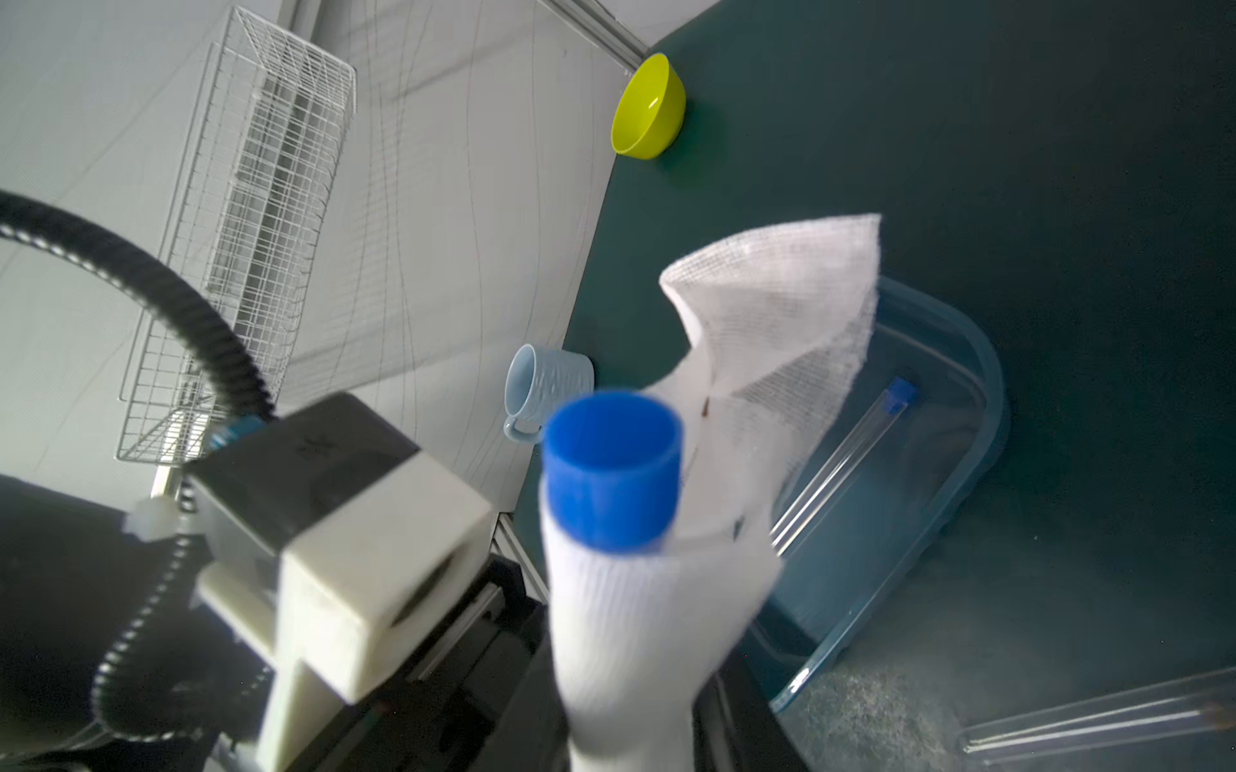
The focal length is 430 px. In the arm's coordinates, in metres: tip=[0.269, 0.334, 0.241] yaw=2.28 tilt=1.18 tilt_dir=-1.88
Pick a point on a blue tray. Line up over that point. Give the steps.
Blue tray: at (860, 545)
Spot straight below the gripper: (981, 614)
Error right in the image ≈ -0.052 m
Error up in the image ≈ 0.034 m
Image right, in the arm's axes = (cos(yaw), sin(yaw)) = (cos(2.28), sin(2.28)) = (-0.651, 0.759)
Image up, in the arm's axes = (-sin(yaw), cos(yaw)) = (-0.759, -0.651)
Move = error right × image right + error up × image up = -0.052 × (-0.651, 0.759) + 0.034 × (-0.759, -0.651) = (0.008, -0.062) m
Goal = tip + move = (0.269, 0.334) + (0.008, -0.062) = (0.277, 0.272) m
Distance to move = √(0.008² + (-0.062)²) = 0.063 m
Lined up before moving (within 0.02 m)? 0.063 ≥ 0.02, so no
